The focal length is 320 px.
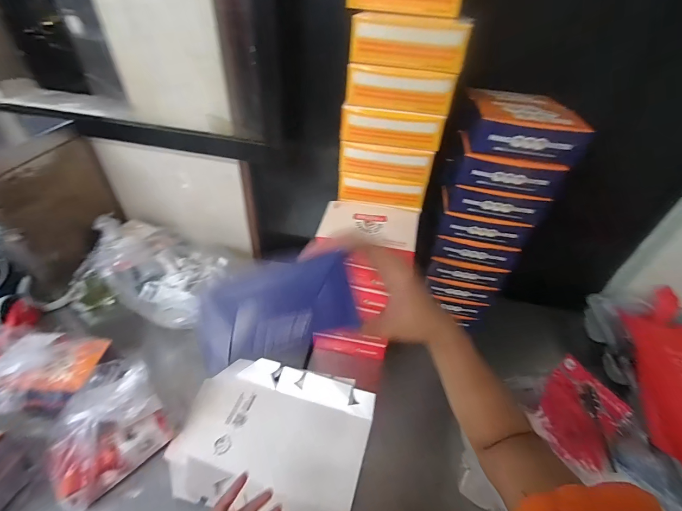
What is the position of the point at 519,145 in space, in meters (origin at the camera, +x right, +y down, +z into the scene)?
(0.306, -0.189, 0.556)

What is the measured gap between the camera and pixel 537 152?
1.787 ft

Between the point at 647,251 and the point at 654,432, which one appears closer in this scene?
the point at 654,432

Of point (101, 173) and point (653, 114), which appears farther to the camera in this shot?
point (101, 173)

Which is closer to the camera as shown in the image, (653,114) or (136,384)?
(136,384)

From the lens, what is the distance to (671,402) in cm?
65.1

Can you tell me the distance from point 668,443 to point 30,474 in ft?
3.881

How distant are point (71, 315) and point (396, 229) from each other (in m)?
0.907

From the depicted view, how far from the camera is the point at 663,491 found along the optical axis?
1.983 feet

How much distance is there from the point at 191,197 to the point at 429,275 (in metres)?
0.729

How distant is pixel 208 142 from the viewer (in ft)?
2.748

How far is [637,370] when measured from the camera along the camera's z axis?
70.4cm

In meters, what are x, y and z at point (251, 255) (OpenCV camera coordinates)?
(-0.289, 0.001, 1.042)

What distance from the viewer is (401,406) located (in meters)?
0.730

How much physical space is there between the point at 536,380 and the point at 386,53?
76.1 cm

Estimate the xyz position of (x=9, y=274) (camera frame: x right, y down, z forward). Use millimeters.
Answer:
(-926, 54, 905)

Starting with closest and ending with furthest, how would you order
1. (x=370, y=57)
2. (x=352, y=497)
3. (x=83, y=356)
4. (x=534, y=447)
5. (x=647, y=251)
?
(x=534, y=447), (x=370, y=57), (x=352, y=497), (x=83, y=356), (x=647, y=251)

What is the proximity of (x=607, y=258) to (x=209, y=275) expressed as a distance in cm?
109.7

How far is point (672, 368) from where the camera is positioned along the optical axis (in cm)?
70.7

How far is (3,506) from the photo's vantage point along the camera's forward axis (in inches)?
21.62

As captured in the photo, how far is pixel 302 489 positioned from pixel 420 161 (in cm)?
64.5

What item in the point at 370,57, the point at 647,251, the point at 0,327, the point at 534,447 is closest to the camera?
the point at 534,447

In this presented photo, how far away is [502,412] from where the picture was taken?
0.350m
